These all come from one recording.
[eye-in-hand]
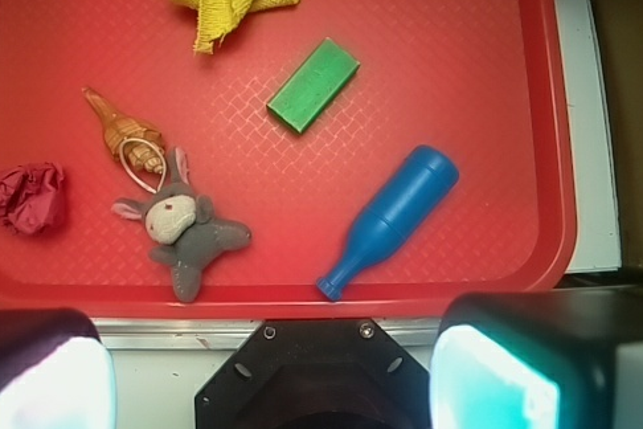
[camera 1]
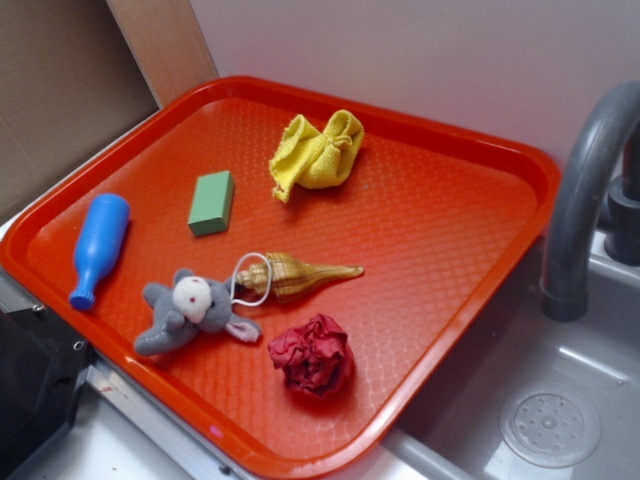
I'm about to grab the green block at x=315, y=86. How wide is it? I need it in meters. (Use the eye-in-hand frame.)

0.031 m

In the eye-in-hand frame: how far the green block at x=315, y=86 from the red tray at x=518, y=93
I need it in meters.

0.143 m

